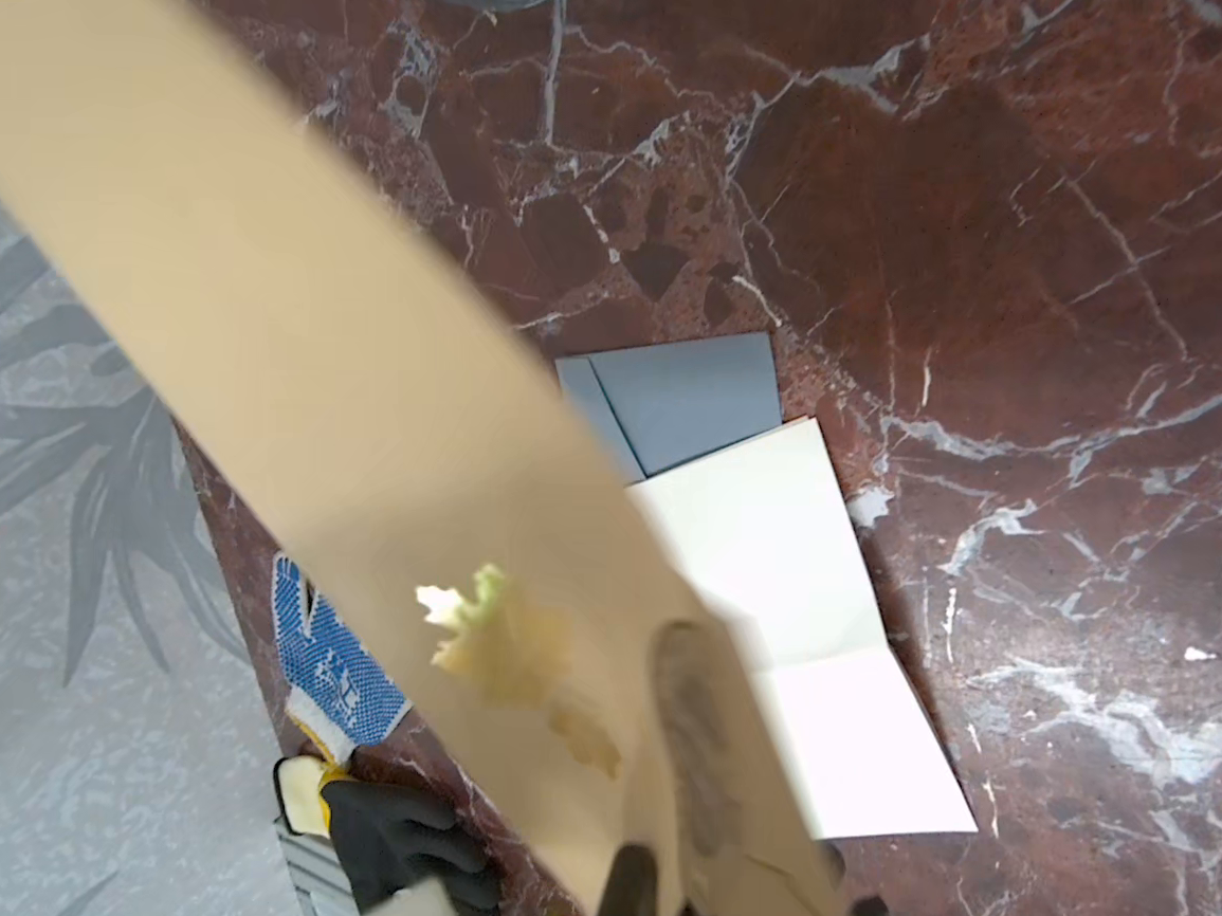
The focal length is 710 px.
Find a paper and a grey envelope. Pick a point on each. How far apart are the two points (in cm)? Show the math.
Paper: at (748, 518), depth: about 32.2 cm
Grey envelope: at (670, 403), depth: about 32.6 cm
Difference in the image plane: about 6.0 cm
Depth difference = 32.6 - 32.2 = 0.4 cm
Total distance = sqrt(difference in the image plane^2 + depth difference^2) = sqrt(6.0^2 + 0.4^2) = 6.0 cm
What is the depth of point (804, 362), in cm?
28.9
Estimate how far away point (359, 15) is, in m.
0.353
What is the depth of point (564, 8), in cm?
29.6
